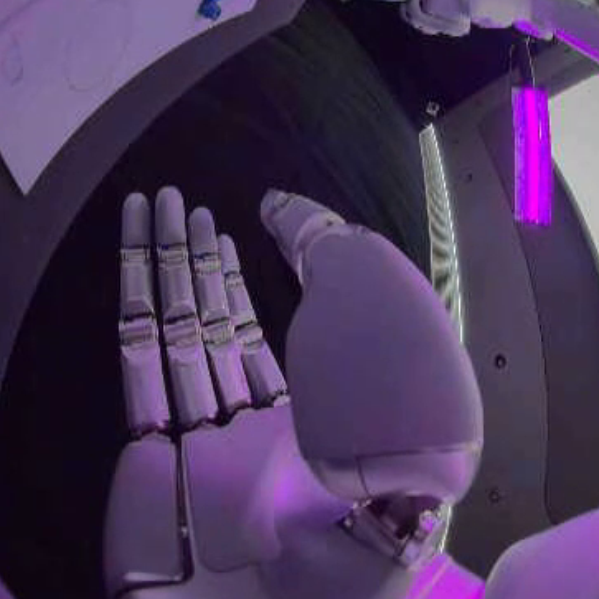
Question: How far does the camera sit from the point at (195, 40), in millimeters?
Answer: Around 186 millimeters.

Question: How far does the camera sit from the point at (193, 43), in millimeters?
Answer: Around 189 millimeters.

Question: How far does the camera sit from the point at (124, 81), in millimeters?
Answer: Around 127 millimeters.

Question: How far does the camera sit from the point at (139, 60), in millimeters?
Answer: Around 125 millimeters.

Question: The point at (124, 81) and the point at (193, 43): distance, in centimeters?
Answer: approx 12.2 centimeters

